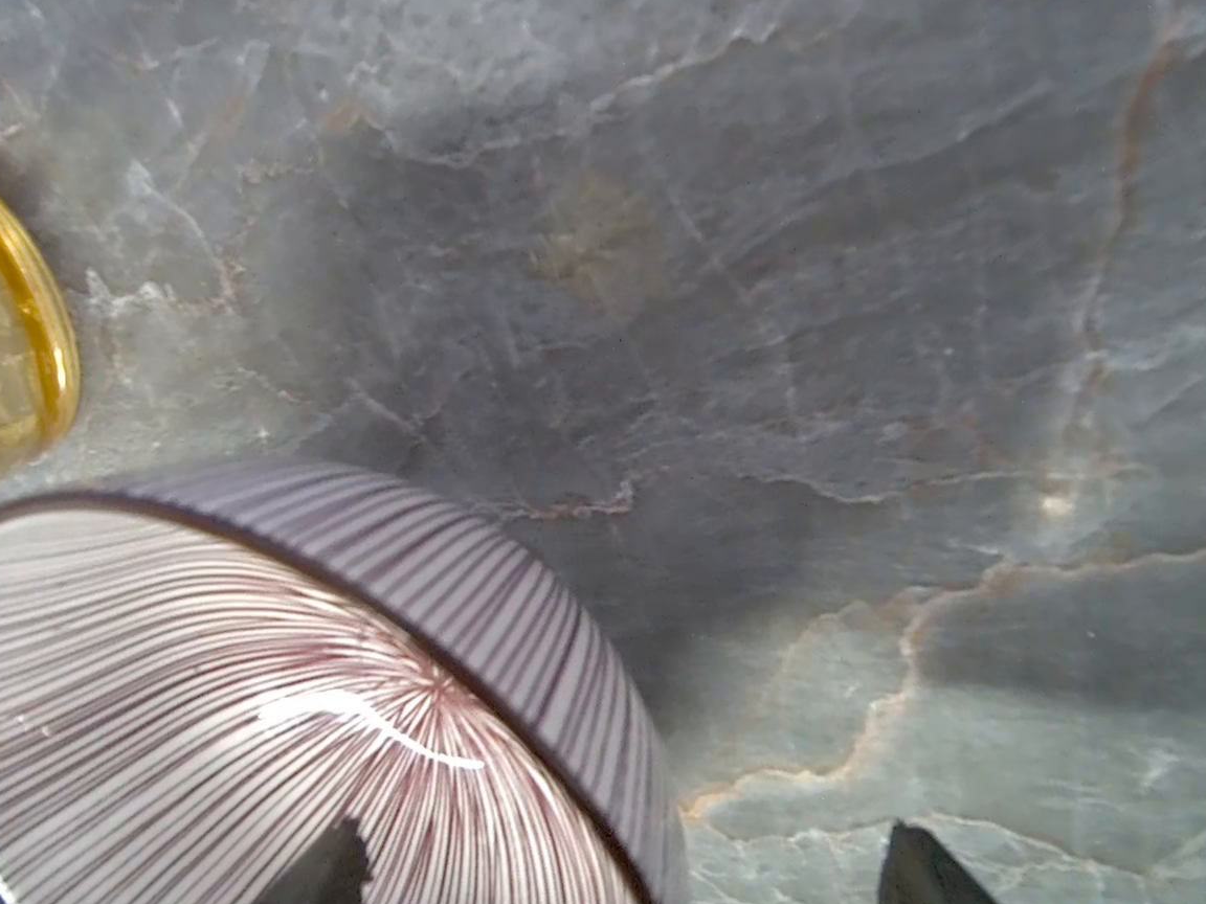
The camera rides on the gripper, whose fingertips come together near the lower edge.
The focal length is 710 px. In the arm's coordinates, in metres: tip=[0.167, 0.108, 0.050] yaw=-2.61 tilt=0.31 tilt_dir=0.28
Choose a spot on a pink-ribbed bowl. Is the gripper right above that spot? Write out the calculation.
Pink-ribbed bowl: pixel (259, 710)
Going straight down, the gripper lands at: (680, 672)
Offset right in the image ~ -0.074 m
Offset up in the image ~ -0.006 m
Image right, in the arm's axes = (cos(yaw), sin(yaw)) = (cos(-2.61), sin(-2.61)) = (-0.862, -0.507)
Image up, in the arm's axes = (-sin(yaw), cos(yaw)) = (0.507, -0.862)
Move = offset right * image right + offset up * image up = -0.074 * (-0.862, -0.507) + (-0.006) * (0.507, -0.862) = (0.061, 0.043) m
Target = tip + move = (0.167, 0.108) + (0.061, 0.043) = (0.228, 0.151) m
Length of the move = sqrt(0.061**2 + 0.043**2) = 0.075 m
Lined up (within 0.02 m)? 0.075 >= 0.02, so no
